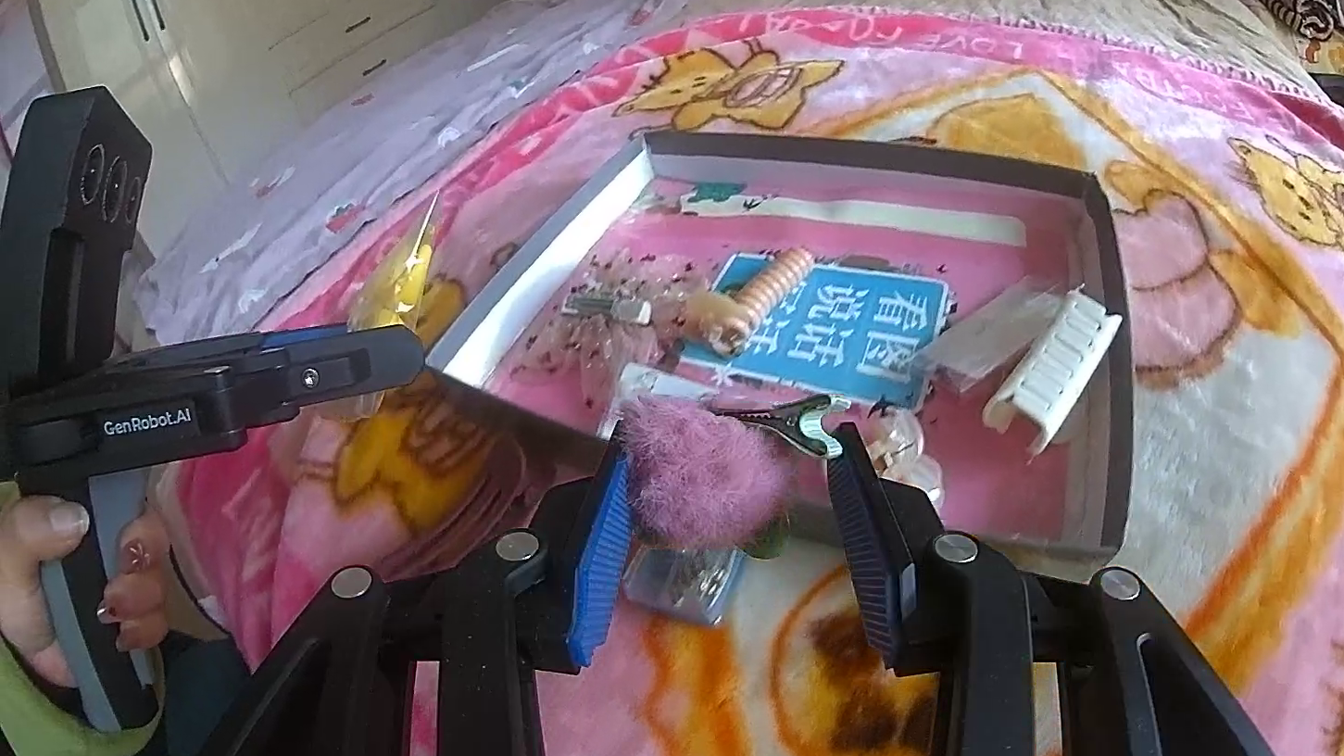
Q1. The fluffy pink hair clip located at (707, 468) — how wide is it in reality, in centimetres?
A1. 3.1cm

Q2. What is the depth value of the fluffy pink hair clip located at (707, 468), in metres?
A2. 0.101m

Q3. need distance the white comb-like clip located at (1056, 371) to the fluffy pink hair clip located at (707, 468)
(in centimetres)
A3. 15.0cm

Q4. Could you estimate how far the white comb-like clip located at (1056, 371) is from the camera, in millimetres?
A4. 186mm

